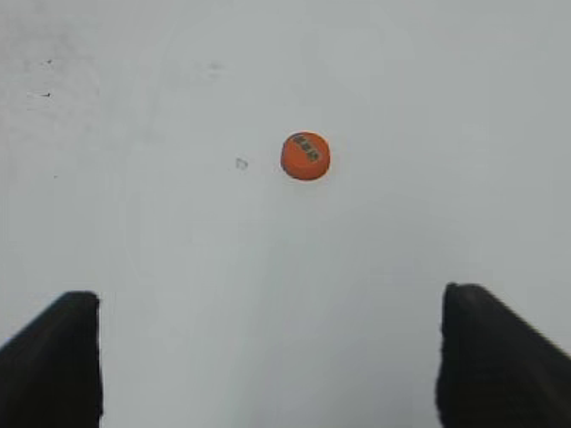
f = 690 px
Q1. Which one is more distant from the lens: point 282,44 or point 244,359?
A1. Point 282,44.

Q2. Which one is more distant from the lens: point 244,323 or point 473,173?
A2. Point 473,173.

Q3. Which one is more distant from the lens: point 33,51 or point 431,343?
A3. Point 33,51.

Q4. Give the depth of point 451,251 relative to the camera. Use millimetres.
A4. 396 mm.

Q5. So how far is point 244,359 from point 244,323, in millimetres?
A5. 19 mm.

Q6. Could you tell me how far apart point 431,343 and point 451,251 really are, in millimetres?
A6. 58 mm.

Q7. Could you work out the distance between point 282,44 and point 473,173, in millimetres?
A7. 158 mm.

